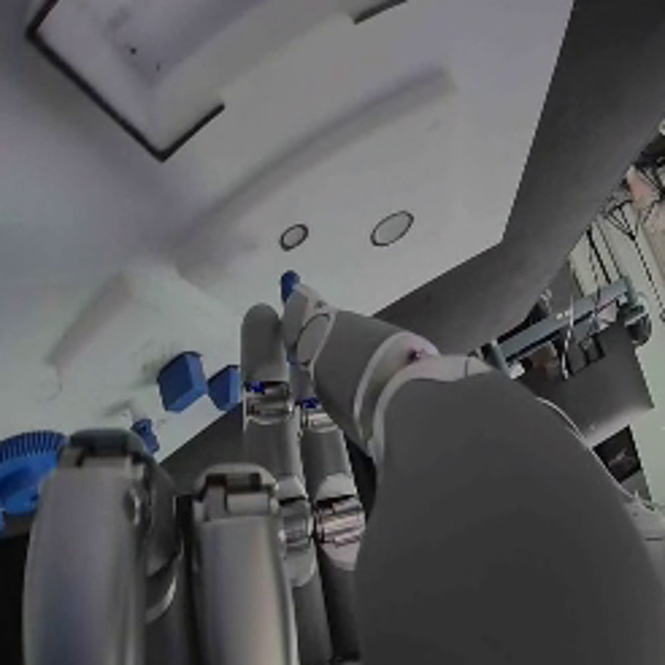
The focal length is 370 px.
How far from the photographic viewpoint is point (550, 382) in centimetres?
129.7

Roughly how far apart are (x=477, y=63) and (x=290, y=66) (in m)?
0.067

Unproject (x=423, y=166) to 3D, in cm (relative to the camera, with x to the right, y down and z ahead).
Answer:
(3.6, -5.8, 14.9)

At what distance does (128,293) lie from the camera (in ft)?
0.432

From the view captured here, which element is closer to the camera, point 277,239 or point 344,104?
point 344,104

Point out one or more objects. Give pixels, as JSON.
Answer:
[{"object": "gear", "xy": [17, 474]}]

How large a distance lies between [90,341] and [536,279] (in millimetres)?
448

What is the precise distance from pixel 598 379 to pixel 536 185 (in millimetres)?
1351

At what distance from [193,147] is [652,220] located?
3.062 m

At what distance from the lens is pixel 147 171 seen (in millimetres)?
102

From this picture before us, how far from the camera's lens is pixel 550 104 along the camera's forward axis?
152 mm

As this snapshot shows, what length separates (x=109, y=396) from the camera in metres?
0.175

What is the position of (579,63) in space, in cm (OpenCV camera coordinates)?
(10.4, -10.7, 13.1)

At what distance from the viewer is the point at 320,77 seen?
103 millimetres

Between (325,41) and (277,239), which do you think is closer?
(325,41)

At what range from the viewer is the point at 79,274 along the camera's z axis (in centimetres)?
11.4

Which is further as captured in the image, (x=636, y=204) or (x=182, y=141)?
(x=636, y=204)

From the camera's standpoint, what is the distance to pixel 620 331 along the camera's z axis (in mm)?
1190
